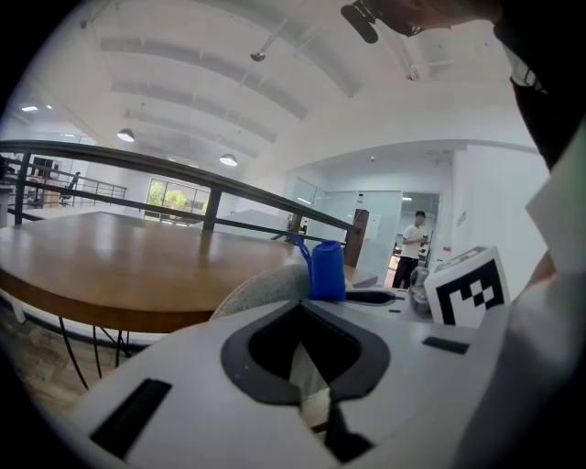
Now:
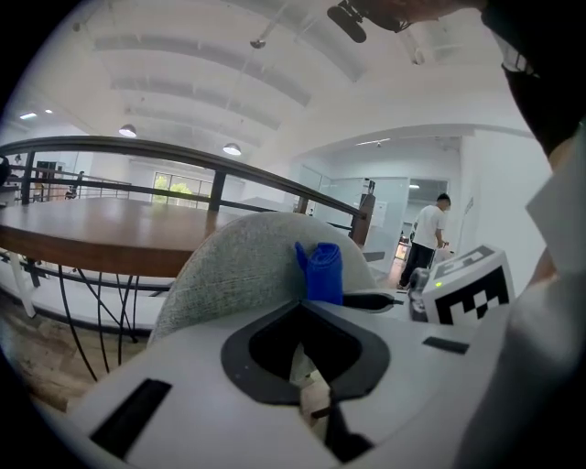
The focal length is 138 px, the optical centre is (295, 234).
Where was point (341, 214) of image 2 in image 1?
[335, 230]
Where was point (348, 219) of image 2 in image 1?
[342, 234]
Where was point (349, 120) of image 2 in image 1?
[344, 135]
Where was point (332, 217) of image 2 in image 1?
[326, 233]
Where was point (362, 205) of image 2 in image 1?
[356, 220]
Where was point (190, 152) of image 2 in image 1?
[186, 169]
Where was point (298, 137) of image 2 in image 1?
[294, 151]
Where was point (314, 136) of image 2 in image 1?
[310, 149]
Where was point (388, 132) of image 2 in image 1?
[382, 148]
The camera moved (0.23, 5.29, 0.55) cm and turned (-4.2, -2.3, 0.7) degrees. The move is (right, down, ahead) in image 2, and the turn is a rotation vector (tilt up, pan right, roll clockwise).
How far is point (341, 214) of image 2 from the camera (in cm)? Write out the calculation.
In image 1: (335, 230)
Lens distortion: small
With the camera's turn undone = (335, 230) rotated by (4.2, 2.3, -0.7) degrees = (341, 219)
Parallax in y = 219 - 214 = 5 px, too small to triangulate
Estimated depth: about 387.1 cm
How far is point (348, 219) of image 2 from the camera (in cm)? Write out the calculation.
In image 1: (342, 234)
Lens distortion: small
With the camera's turn undone = (342, 234) rotated by (4.2, 2.3, -0.7) degrees = (348, 223)
Parallax in y = 223 - 219 = 4 px, too small to triangulate
Estimated depth: about 364.9 cm
